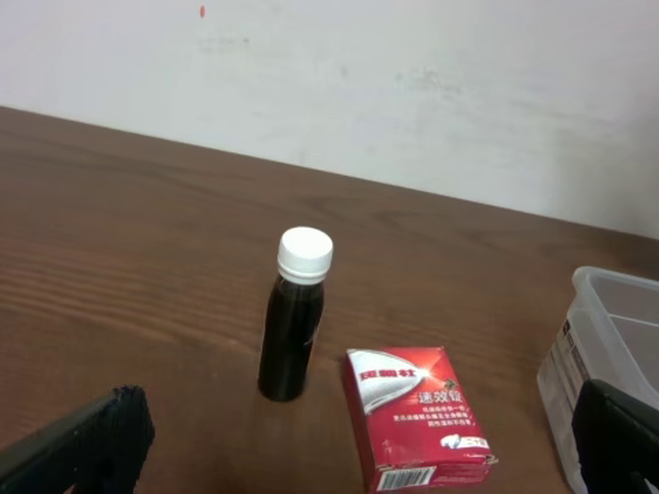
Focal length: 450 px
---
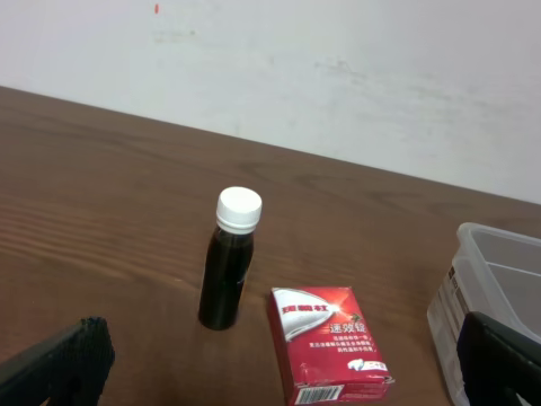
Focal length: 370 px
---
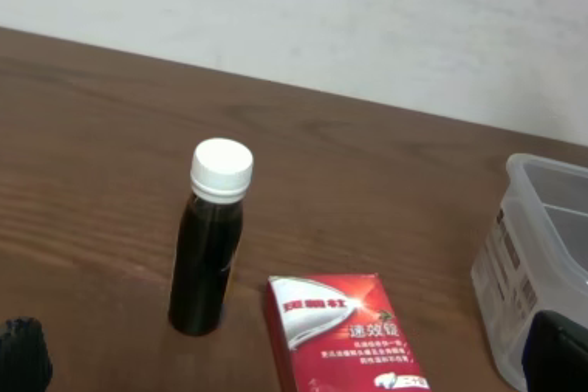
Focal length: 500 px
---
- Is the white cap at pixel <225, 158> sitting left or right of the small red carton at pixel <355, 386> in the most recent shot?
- left
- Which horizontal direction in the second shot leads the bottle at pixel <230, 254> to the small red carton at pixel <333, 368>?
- right
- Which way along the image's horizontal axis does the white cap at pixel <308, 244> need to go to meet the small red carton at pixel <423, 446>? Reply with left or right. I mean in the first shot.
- right
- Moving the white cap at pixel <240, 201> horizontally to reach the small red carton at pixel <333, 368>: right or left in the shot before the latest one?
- right
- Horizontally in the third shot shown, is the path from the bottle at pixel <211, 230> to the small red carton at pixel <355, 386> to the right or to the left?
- right
